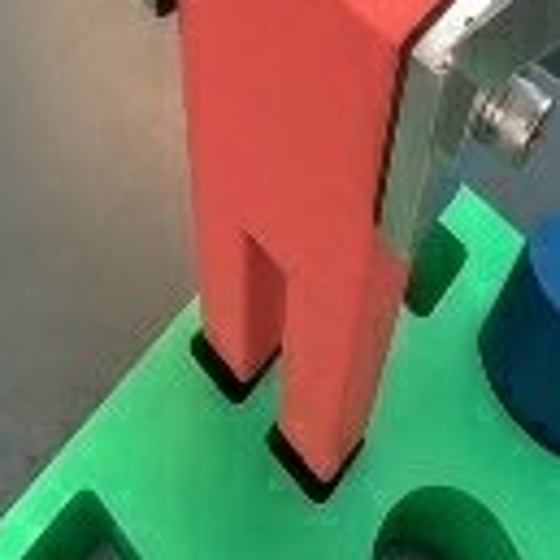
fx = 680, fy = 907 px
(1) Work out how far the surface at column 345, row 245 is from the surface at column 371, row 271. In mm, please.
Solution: 7mm
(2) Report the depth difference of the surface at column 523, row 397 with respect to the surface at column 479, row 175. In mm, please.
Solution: -115mm
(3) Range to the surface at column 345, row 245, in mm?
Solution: 143mm
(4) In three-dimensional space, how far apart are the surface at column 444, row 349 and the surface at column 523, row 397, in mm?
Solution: 31mm
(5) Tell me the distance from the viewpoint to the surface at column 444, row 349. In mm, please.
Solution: 262mm
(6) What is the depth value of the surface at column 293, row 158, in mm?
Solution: 142mm
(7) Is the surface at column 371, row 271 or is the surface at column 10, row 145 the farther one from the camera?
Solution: The surface at column 10, row 145
